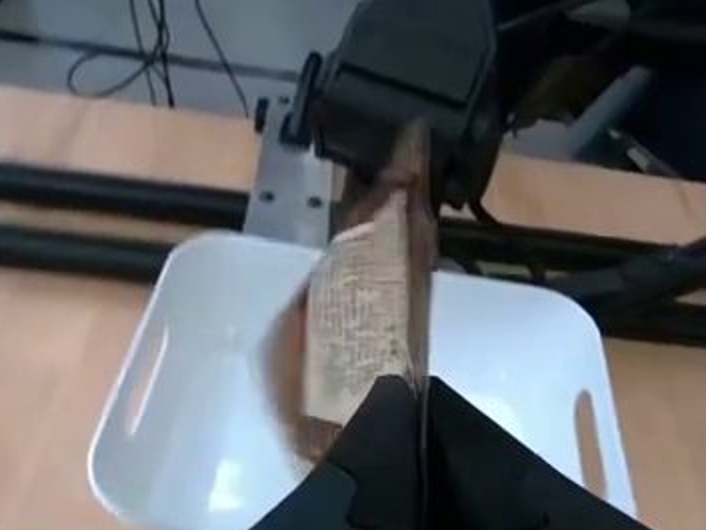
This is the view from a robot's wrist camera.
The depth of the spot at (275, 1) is 97.1 inches.
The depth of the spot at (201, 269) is 11.5 inches.
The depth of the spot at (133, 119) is 19.2 inches.
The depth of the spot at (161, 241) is 15.0 inches.
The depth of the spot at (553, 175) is 20.1 inches.
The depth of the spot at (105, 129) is 18.7 inches.
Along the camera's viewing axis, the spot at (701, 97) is 45.6 inches out.
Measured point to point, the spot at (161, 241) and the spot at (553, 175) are 12.0 inches apart.
